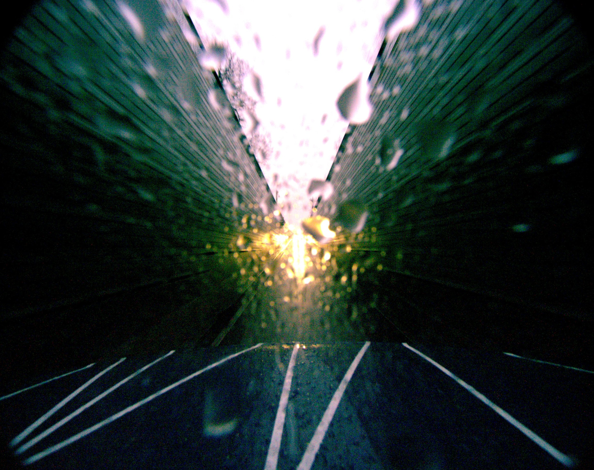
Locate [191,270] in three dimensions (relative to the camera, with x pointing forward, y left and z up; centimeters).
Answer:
(496, 253, -79)

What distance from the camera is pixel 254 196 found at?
40.2ft

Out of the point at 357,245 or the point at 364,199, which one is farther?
the point at 357,245

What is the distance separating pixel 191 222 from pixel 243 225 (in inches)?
185

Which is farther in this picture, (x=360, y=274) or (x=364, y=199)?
(x=360, y=274)

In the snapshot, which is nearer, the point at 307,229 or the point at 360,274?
the point at 360,274

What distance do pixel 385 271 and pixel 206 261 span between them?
489cm

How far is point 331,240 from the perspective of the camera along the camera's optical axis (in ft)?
48.4

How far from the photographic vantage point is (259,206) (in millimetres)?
13654

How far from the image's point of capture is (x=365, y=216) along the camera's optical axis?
720cm

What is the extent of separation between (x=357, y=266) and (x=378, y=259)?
216 centimetres

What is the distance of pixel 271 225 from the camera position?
65.1 ft

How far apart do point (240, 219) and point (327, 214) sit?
873 centimetres

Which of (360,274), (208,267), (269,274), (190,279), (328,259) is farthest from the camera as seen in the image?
(328,259)

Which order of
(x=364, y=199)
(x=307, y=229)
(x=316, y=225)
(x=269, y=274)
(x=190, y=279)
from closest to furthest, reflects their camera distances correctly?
(x=190, y=279) < (x=364, y=199) < (x=269, y=274) < (x=316, y=225) < (x=307, y=229)

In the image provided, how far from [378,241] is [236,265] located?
218 inches

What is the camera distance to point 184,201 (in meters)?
4.68

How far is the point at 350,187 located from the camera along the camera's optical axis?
9069 mm

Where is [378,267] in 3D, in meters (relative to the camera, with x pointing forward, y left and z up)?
(6.07, -2.34, -0.86)

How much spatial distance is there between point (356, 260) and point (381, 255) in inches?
98.7

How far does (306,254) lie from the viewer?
52.9 ft

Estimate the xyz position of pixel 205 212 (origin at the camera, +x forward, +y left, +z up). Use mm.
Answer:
(5720, 2546, 682)

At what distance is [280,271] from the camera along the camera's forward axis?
969cm
